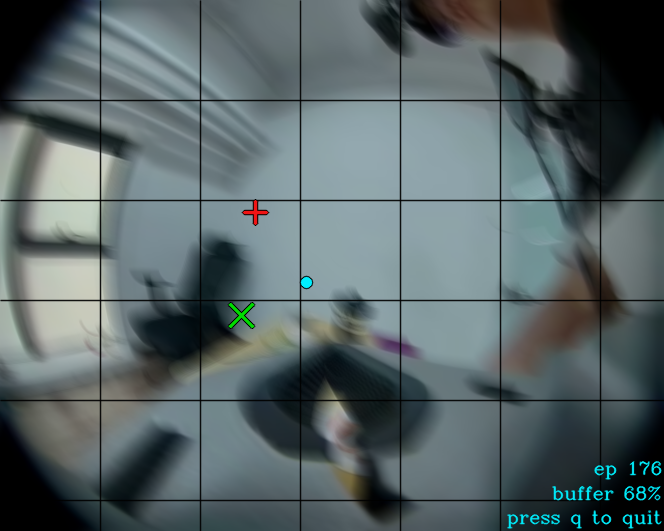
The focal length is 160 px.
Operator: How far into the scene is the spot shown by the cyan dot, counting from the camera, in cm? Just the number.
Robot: 115.9
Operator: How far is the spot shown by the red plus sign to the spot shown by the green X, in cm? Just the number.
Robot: 100.7
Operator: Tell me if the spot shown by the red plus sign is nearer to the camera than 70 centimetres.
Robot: No
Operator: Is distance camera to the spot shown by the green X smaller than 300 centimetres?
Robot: Yes
